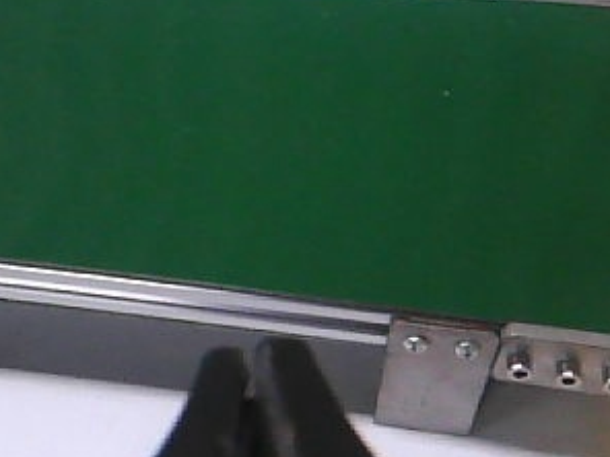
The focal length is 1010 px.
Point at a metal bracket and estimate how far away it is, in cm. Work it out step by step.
Position in the image: (435, 361)
Edges: (385, 365), (484, 383)
Size in pixels = sqrt((484 - 385)^2 + (383 - 365)^2) = 101 px
Physical size: about 3.2 cm
Depth = focal length * physical size / size in pixels = 1010 * 3.2 / 101 = 32.0 cm
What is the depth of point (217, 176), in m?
0.345
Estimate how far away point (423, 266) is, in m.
0.321
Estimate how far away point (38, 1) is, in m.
0.402
